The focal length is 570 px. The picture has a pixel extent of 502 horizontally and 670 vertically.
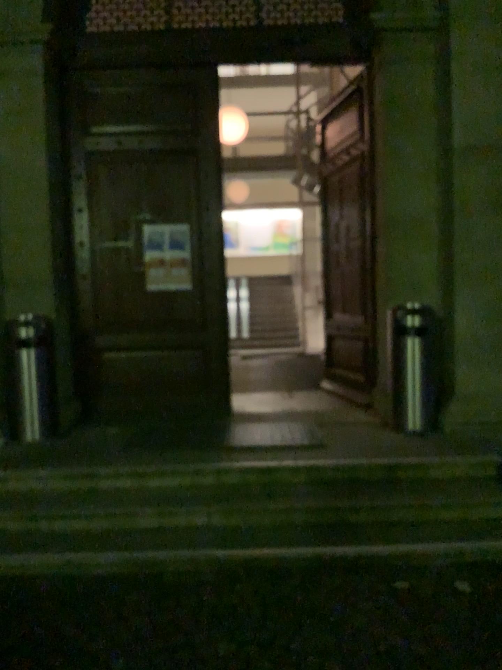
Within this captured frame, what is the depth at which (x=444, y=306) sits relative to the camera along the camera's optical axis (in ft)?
15.9

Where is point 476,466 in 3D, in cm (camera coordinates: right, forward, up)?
(154, 387, -94)

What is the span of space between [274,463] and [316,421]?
1.01 metres

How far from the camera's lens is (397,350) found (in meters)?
4.68

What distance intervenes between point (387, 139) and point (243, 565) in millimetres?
3690

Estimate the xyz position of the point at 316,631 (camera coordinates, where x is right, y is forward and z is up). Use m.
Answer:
(0.31, 2.64, -1.41)

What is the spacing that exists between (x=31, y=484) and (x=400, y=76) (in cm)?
442

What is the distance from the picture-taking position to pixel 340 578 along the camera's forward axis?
305 cm

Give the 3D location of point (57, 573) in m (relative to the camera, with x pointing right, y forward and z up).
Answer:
(-1.07, 3.17, -1.37)

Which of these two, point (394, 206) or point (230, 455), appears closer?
point (230, 455)

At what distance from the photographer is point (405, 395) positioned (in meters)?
4.58

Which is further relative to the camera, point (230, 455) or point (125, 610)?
point (230, 455)

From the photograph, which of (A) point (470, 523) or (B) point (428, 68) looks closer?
(A) point (470, 523)

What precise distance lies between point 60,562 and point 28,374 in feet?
5.82

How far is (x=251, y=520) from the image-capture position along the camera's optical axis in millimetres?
3559

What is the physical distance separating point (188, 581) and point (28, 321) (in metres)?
2.59

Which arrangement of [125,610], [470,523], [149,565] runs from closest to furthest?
[125,610] → [149,565] → [470,523]

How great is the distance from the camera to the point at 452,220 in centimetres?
472

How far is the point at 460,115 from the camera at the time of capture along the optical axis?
15.3 ft

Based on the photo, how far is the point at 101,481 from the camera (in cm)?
380

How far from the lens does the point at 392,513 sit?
354 cm

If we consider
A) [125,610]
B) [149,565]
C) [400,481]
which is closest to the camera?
[125,610]

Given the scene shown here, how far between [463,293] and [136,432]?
293cm
